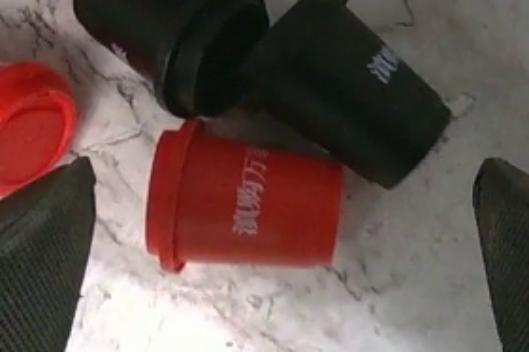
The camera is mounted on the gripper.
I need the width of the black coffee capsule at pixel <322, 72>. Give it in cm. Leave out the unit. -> 2.7
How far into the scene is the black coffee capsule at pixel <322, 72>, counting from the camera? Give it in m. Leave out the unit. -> 0.160
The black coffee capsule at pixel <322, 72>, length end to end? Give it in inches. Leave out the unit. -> 1.7
